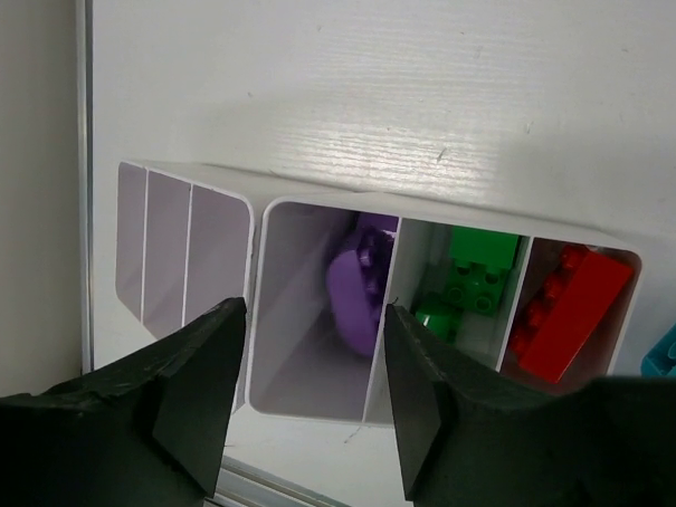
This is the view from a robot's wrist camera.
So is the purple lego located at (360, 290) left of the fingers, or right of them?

right

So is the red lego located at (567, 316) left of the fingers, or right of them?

right

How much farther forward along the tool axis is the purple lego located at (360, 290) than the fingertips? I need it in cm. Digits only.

5.3

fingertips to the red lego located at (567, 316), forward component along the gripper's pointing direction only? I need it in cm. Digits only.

2.6

